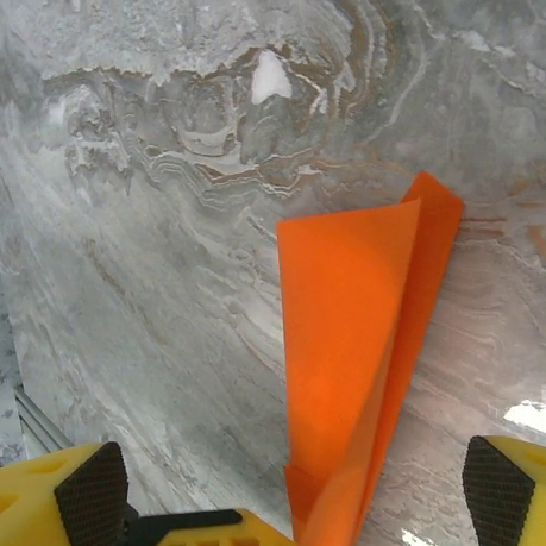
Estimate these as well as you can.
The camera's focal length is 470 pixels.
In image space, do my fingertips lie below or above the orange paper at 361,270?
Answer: The fingertips appear below the orange paper at 361,270 in the picture.
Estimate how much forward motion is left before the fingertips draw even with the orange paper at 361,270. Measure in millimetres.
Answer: 67 mm along the approach axis.
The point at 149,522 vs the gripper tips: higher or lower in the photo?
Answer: The point at 149,522 is lower in the photo.
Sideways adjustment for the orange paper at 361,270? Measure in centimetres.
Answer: Looks like 2.2 cm to the right.
